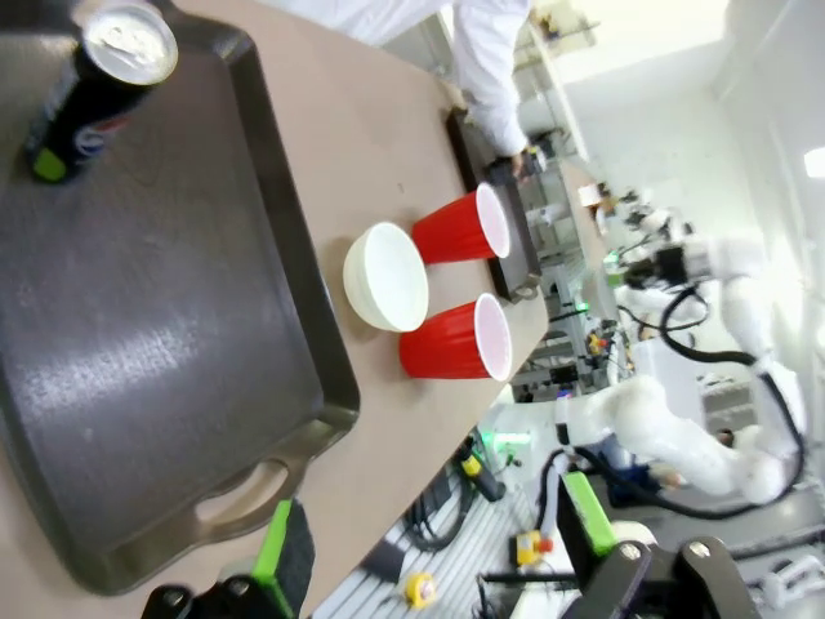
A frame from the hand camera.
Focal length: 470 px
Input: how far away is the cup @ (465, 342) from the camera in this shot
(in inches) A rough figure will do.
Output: It's 19 in away.
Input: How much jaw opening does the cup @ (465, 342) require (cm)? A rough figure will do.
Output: Something like 8 cm.
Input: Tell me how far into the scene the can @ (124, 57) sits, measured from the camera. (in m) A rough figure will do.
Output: Its depth is about 0.16 m.
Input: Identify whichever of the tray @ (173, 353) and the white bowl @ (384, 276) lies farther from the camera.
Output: That would be the white bowl.
